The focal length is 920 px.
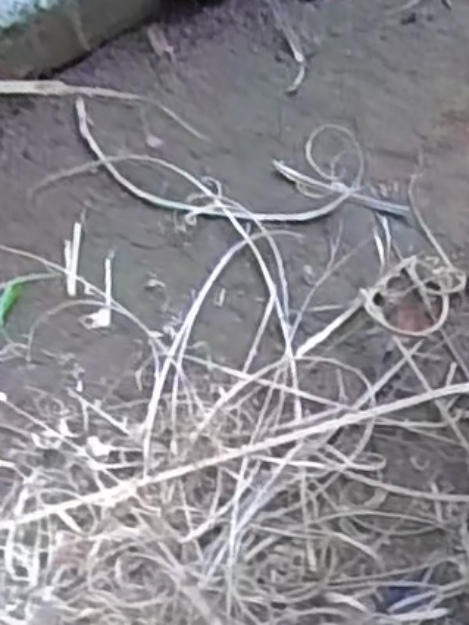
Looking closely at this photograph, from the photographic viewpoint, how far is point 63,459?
1.907ft

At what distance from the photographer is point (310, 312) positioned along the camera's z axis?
0.597 metres

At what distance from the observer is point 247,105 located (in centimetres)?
66.3

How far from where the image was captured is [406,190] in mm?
625

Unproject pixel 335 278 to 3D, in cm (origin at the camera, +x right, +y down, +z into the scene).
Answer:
(6.8, -2.2, 60.9)

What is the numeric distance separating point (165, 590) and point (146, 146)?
300mm

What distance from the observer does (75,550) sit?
0.540 metres

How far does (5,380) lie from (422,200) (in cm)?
29.8

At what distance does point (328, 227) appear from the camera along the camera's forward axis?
636 mm

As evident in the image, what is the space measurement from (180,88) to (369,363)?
0.239 metres

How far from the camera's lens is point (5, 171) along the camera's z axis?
661mm

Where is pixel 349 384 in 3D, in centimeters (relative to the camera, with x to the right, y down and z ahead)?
(7.3, 4.6, 57.8)

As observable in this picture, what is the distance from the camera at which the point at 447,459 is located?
55.5 cm

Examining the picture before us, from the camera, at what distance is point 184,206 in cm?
63.7

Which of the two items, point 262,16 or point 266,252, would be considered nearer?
point 266,252

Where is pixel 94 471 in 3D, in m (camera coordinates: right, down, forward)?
(-0.085, 0.099, 0.581)

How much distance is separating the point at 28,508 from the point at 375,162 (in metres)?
0.317

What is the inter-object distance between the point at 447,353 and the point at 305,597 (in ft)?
0.584

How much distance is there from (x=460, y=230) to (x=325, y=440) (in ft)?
0.575
